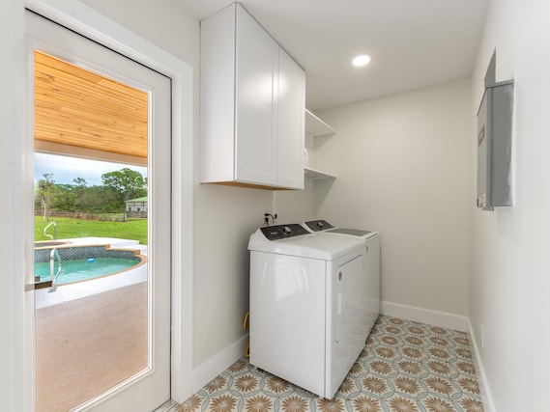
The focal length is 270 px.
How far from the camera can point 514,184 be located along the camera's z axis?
949 millimetres

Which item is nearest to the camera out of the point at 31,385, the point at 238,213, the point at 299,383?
the point at 31,385

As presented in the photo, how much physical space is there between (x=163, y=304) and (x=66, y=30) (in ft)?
4.71

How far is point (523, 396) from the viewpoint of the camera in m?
0.86

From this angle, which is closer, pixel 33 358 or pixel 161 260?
pixel 33 358

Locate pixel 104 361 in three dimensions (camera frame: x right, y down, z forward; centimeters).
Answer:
(-87, 79, 140)

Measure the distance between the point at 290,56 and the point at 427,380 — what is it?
101 inches

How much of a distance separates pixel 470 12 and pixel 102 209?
2.38 metres

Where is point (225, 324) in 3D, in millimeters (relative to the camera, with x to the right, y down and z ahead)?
(-357, 870, 1968)

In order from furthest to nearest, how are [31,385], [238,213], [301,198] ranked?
[301,198] → [238,213] → [31,385]

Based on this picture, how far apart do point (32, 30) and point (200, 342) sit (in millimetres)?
1788

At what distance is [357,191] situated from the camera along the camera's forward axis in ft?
9.72

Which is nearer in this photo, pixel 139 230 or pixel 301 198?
pixel 139 230

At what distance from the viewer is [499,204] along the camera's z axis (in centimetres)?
101

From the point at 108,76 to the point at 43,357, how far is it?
4.31ft

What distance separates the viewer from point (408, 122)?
2.65 meters

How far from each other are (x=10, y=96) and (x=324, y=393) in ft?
6.75

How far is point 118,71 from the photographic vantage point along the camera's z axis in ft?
4.53

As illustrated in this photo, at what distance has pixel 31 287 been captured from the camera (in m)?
1.12

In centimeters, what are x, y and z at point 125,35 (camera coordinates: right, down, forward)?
(-73, -83, 133)

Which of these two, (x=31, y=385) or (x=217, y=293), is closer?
(x=31, y=385)

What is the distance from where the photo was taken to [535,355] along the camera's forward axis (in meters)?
0.77

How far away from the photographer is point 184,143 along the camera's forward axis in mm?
1635
